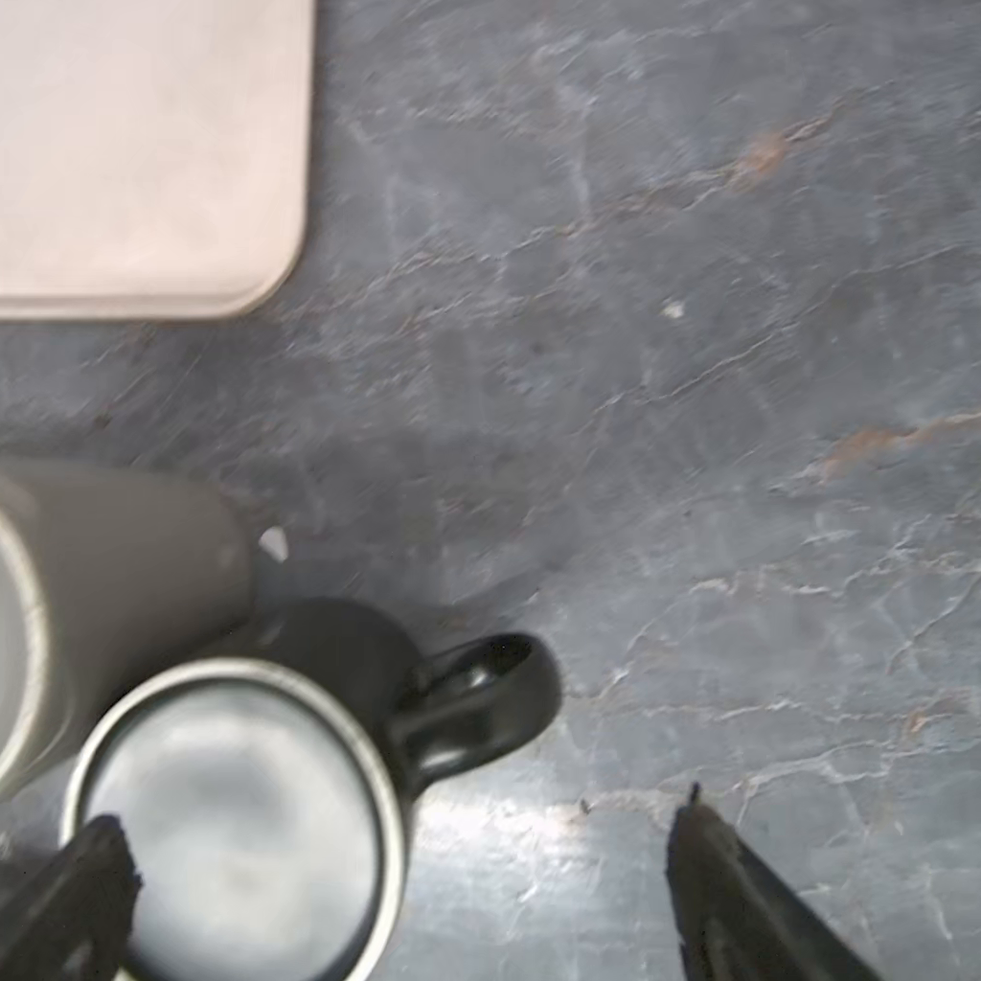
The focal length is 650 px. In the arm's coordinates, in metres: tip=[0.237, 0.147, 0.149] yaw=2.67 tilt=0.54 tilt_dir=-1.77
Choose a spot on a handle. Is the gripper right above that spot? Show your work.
Handle: at (483, 703)
Going straight down, the gripper lands at: (432, 720)
Error right in the image ≈ 0.013 m
Error up in the image ≈ 0.003 m
Image right, in the arm's axes = (cos(yaw), sin(yaw)) = (cos(2.67), sin(2.67)) = (-0.891, 0.454)
Image up, in the arm's axes = (-sin(yaw), cos(yaw)) = (-0.454, -0.891)
Move = error right × image right + error up × image up = 0.013 × (-0.891, 0.454) + 0.003 × (-0.454, -0.891) = (-0.013, 0.003) m
Target = tip + move = (0.237, 0.147) + (-0.013, 0.003) = (0.224, 0.150) m
Distance to move = √((-0.013)² + 0.003²) = 0.013 m
Lined up (within 0.02 m)? 0.013 < 0.02, so yes
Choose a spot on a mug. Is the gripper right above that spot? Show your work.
Mug: at (266, 759)
Going straight down, the gripper lands at: (432, 720)
Error right in the image ≈ -0.034 m
Error up in the image ≈ -0.003 m
Image right, in the arm's axes = (cos(yaw), sin(yaw)) = (cos(2.67), sin(2.67)) = (-0.891, 0.454)
Image up, in the arm's axes = (-sin(yaw), cos(yaw)) = (-0.454, -0.891)
Move = error right × image right + error up × image up = -0.034 × (-0.891, 0.454) + (-0.003) × (-0.454, -0.891) = (0.032, -0.013) m
Target = tip + move = (0.237, 0.147) + (0.032, -0.013) = (0.269, 0.134) m
Distance to move = √(0.032² + (-0.013)²) = 0.035 m
Lined up (within 0.02 m)? 0.035 ≥ 0.02, so no
